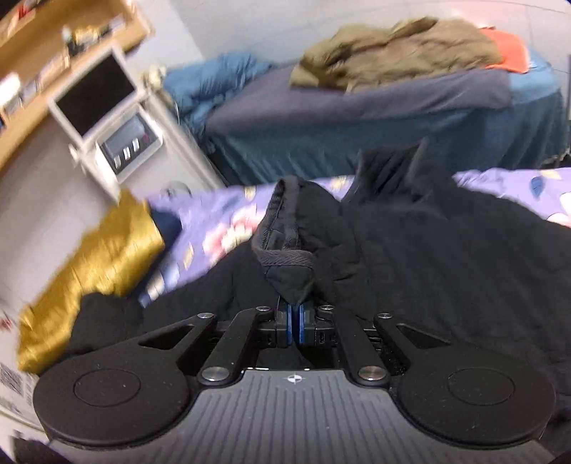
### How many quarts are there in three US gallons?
There are 12 quarts in three US gallons.

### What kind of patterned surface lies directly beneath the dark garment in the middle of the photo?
A floral-patterned cloth

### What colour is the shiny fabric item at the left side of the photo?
Gold-yellow

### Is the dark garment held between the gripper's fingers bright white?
No, the garment between the gripper's fingers is black or very dark navy.

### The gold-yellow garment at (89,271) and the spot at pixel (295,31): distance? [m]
1.55

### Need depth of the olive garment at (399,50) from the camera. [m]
0.53

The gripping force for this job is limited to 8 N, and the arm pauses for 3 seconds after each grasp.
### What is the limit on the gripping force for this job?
The gripping force is limited to 8 N.

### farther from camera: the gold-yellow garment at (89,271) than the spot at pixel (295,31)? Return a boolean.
false

